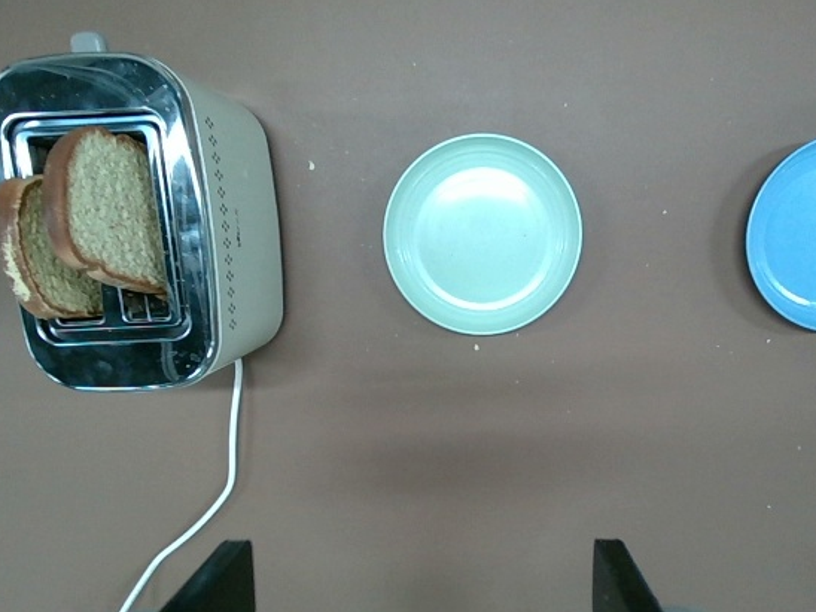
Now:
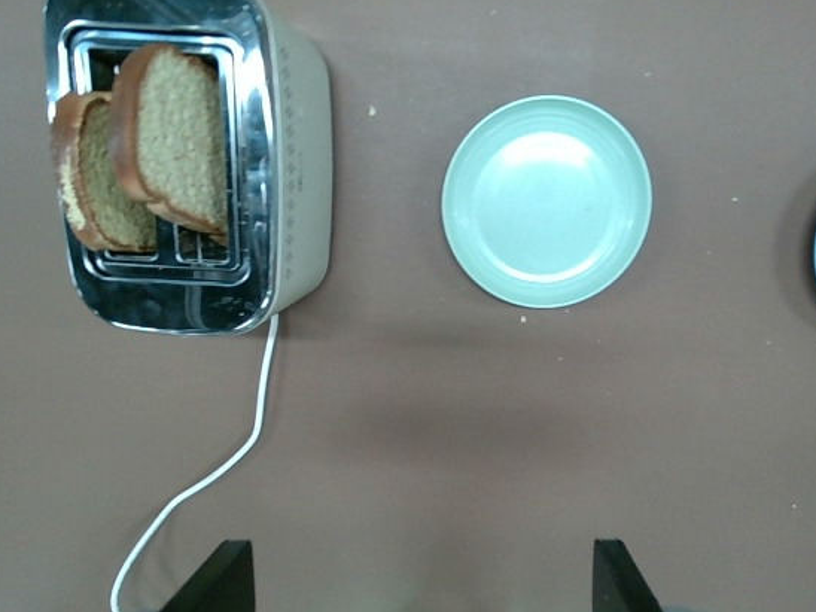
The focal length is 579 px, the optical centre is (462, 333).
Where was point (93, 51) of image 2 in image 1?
[32, 139]
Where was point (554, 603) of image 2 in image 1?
out of view
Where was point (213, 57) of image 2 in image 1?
[141, 133]
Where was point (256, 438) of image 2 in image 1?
[232, 488]
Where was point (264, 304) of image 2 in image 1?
[209, 354]
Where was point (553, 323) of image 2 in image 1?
[506, 348]
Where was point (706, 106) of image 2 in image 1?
[625, 128]
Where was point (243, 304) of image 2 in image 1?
[188, 356]
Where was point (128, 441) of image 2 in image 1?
[109, 503]
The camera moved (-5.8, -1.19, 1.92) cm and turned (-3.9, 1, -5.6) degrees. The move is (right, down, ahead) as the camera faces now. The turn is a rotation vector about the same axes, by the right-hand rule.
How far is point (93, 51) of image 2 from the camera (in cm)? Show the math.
Match in image 1: (32, 139)
Lens distortion: small
With the camera's turn undone = (32, 139) rotated by (3.9, -1, 5.6) degrees = (27, 47)
Disparity in x = 27 − 93 = -66 px
Pixels from centre = 27 − 462 = -435 px
Depth = (focal length × move right − pixels from centre × move ahead) ÷ disparity = (579 × (-5.8) − (-435) × 1.92) ÷ (-66) = (-3358.2 − (-835.2)) ÷ (-66) = -2523 ÷ (-66) = 38.2 cm
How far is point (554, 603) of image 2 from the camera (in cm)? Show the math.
Match in image 1: out of view, so can't triangulate
Depth by eye ≈ 68.3 cm
